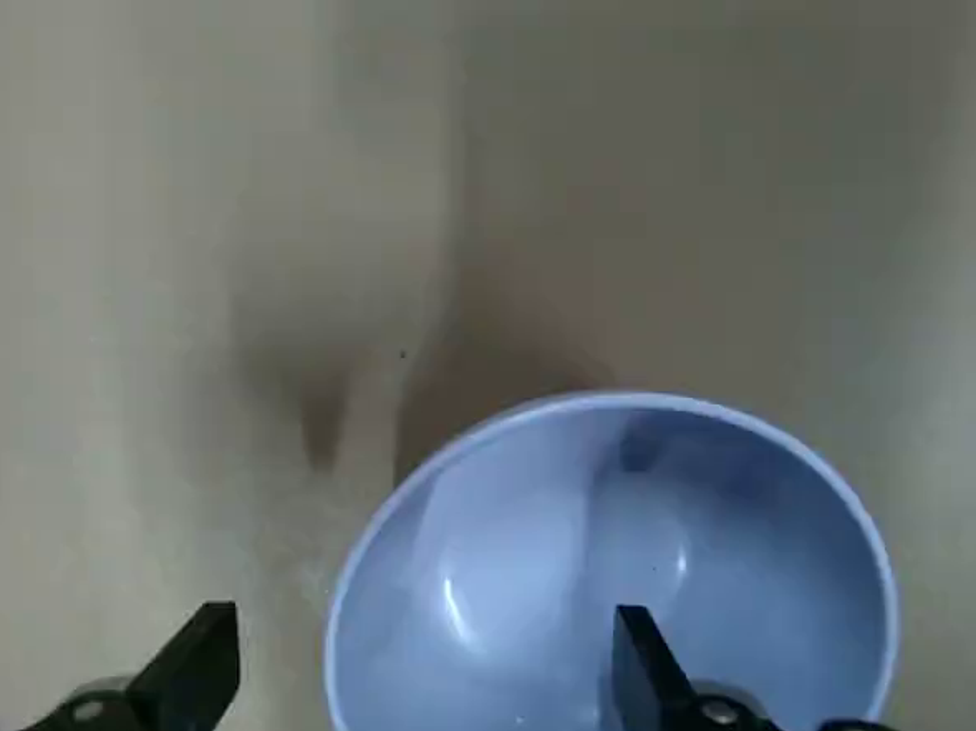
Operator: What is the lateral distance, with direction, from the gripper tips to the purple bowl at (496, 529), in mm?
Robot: Around 17 mm right.
